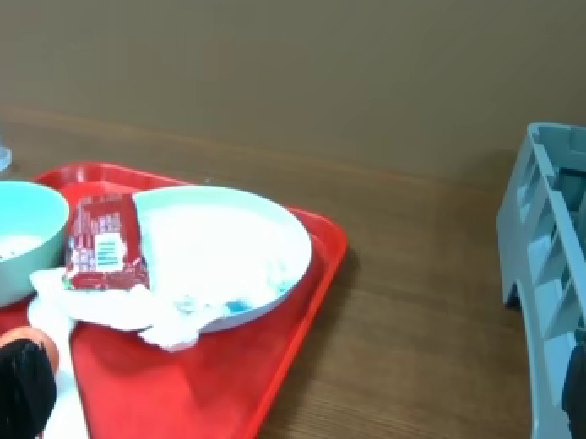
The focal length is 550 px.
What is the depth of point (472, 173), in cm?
61.3
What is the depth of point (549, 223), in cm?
38.1
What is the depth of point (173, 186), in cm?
52.8
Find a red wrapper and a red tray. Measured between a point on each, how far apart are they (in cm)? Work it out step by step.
Red wrapper: pixel (105, 262), depth: about 36.3 cm
Red tray: pixel (178, 406), depth: about 31.1 cm
Gap in the image plane: about 9.4 cm
Depth gap = 36.3 - 31.1 = 5.2 cm
Total distance = sqrt(gap in the image plane^2 + depth gap^2) = sqrt(9.4^2 + 5.2^2) = 10.7 cm
